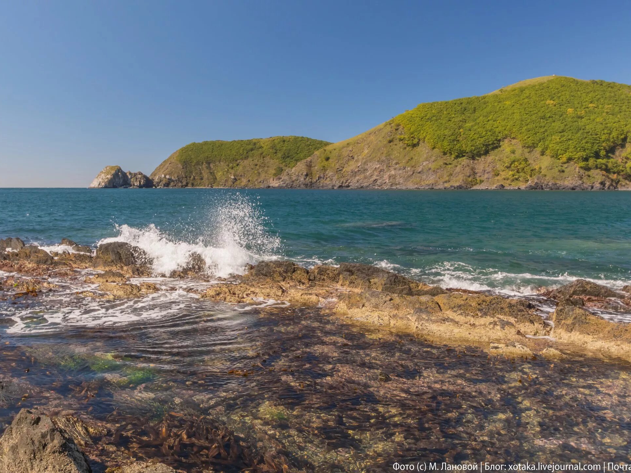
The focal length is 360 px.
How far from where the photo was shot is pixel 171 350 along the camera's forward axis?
7554 millimetres

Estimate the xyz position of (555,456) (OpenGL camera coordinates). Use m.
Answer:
(3.13, -2.88, -4.83)

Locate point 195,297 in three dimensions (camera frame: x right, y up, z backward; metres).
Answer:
(-4.13, -2.08, -11.92)

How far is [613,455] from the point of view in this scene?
4.91m

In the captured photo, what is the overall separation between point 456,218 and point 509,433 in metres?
36.1

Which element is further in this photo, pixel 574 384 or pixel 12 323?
pixel 12 323

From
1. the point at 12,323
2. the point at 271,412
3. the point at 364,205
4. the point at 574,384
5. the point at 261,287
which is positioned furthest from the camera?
the point at 364,205

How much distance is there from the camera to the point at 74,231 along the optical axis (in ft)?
91.3

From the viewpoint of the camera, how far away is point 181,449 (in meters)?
4.58

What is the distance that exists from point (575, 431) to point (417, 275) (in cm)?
1071

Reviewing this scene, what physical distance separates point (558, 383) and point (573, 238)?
23409mm

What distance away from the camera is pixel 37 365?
21.5ft

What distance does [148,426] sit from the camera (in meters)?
4.95

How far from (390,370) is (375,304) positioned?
11.4 feet

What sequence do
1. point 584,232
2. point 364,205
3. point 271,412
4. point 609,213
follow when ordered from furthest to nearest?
point 364,205 > point 609,213 > point 584,232 > point 271,412

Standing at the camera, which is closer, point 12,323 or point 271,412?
point 271,412

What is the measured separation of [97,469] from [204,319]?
574 cm

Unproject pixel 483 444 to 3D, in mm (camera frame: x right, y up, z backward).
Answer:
(2290, -2845, -4996)

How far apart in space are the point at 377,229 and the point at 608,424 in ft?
82.9

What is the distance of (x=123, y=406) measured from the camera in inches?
211

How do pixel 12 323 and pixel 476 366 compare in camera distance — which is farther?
pixel 12 323

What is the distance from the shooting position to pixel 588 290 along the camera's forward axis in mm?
13032

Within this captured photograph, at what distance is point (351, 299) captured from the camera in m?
10.9
